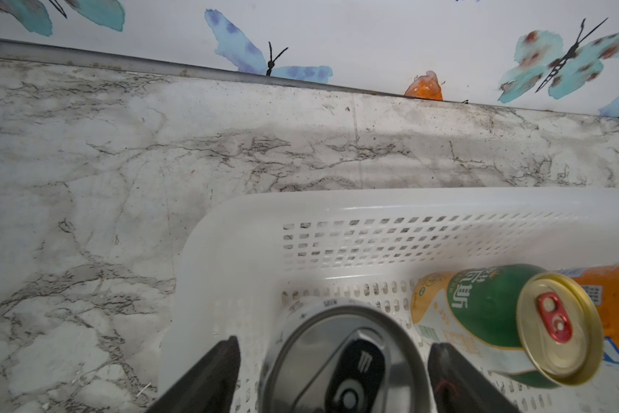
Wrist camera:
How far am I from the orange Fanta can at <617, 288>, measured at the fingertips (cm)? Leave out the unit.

18.8

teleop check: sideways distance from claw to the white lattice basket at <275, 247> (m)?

left by 0.037

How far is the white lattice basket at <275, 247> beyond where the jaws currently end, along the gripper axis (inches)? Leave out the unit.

2.8

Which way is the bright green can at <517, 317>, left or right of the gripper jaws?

right

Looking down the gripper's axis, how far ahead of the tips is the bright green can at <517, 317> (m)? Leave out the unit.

0.029

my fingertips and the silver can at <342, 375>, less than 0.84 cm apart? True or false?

false

